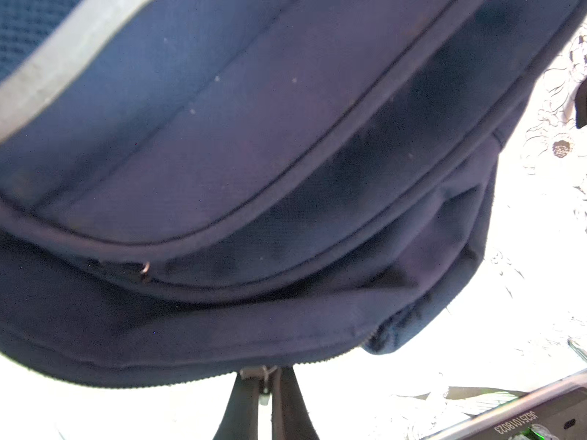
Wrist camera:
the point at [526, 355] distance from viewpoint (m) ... 0.245
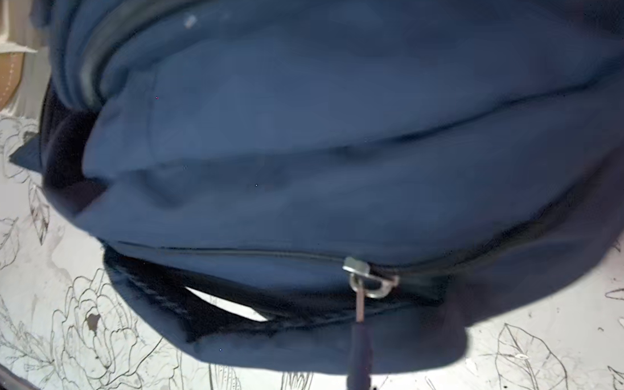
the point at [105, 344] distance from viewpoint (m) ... 0.312
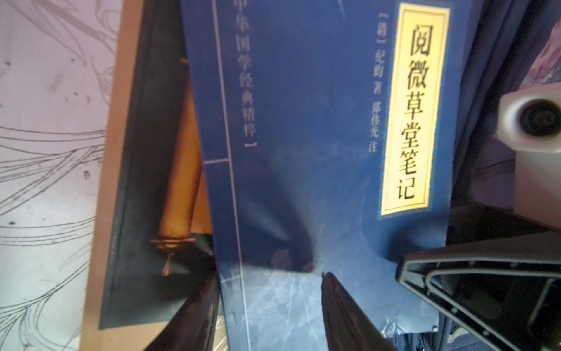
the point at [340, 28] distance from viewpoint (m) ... 0.075
